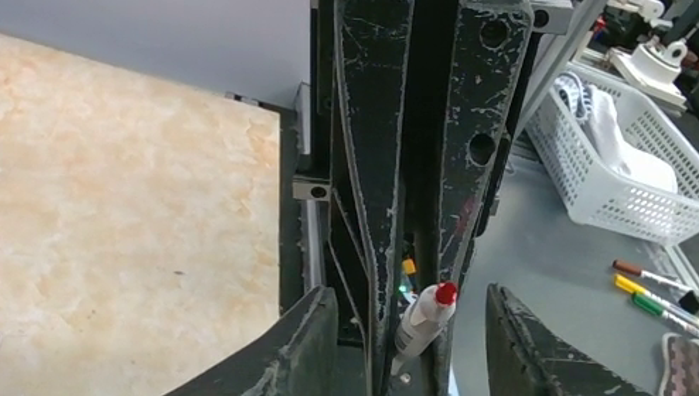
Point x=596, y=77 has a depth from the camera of 39.7 in.
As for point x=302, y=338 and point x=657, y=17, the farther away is point x=657, y=17.
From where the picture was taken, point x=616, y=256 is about 31.0 in away.
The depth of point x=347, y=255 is 8.6 in.
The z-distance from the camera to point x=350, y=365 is 19.8 in.
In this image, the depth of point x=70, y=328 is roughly 17.5 in.
